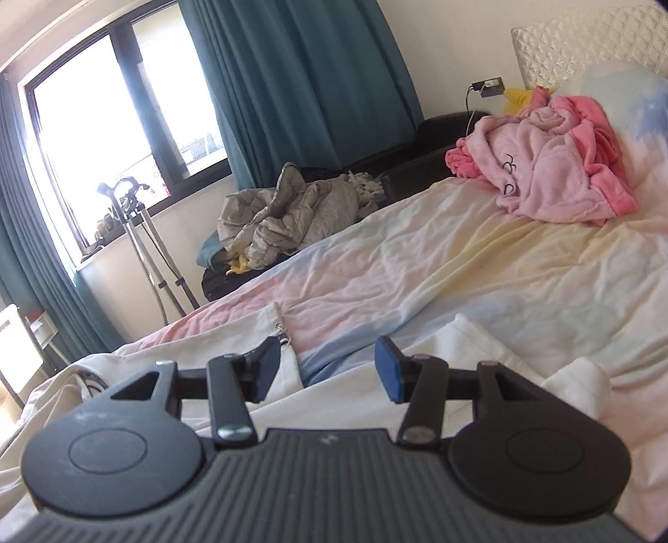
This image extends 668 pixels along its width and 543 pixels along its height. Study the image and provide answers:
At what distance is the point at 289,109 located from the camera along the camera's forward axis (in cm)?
157.7

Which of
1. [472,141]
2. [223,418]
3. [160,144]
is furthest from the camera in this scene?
[160,144]

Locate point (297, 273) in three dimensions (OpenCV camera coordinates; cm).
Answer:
(-6.1, 0.9, 63.4)

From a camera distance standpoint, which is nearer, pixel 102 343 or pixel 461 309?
pixel 461 309

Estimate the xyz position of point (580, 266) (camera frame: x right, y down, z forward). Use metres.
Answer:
(0.356, -0.003, 0.331)

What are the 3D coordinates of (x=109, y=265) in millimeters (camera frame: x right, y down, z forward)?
(-1322, -21, 1563)

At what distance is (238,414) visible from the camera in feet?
0.21

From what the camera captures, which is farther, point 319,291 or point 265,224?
point 265,224

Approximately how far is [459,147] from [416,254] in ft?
1.52

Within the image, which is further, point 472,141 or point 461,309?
point 472,141

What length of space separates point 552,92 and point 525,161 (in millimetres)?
476

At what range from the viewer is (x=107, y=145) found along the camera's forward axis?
1.51 metres

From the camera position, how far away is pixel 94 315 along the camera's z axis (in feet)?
4.98

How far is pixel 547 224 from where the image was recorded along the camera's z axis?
444 mm

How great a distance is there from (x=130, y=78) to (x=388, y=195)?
1.71m

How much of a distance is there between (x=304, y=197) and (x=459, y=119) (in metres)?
0.92

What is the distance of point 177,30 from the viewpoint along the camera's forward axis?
138.4 centimetres

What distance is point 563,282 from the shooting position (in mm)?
323

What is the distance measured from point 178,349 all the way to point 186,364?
58 millimetres

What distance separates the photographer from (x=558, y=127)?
19.61 inches

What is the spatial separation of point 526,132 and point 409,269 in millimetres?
422

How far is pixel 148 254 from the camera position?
4.667 ft

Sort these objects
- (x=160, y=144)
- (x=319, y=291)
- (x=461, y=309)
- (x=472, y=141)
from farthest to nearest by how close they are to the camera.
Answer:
(x=160, y=144)
(x=472, y=141)
(x=319, y=291)
(x=461, y=309)
